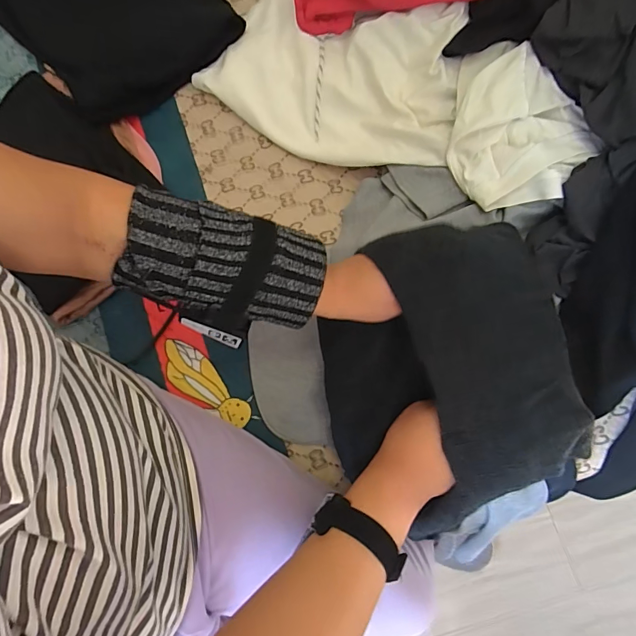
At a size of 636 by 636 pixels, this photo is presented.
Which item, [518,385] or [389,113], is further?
[389,113]

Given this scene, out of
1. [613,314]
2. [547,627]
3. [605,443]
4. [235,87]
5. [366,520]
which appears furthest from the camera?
[547,627]

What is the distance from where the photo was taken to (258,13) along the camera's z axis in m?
0.60

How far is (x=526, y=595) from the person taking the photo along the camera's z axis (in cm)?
86.0

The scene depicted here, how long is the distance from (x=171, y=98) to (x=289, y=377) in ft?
1.47

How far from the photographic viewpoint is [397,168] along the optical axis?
0.53 m

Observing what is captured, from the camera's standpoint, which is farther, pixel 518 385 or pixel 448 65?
pixel 448 65

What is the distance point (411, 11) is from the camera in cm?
52.2

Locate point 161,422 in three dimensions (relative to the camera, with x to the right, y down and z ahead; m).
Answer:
(-0.146, 0.097, 0.384)

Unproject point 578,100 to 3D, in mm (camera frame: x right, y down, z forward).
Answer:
(303, -253, 480)

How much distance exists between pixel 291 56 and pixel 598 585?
114.5cm

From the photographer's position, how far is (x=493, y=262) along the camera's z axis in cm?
35.4

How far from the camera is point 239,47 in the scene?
58.8 centimetres

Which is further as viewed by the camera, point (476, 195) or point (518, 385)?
point (476, 195)

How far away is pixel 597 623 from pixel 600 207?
88.5cm

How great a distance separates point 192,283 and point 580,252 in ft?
1.39

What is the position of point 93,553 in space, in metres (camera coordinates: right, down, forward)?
(-0.136, 0.143, 0.250)

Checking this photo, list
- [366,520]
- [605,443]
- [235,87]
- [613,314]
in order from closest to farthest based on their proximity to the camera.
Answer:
[366,520], [613,314], [605,443], [235,87]

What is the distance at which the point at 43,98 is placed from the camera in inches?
22.36

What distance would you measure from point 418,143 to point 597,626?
1.01 metres

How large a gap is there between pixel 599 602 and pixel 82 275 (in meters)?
1.12

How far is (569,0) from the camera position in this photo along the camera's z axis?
0.43 meters

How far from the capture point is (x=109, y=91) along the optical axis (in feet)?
1.90
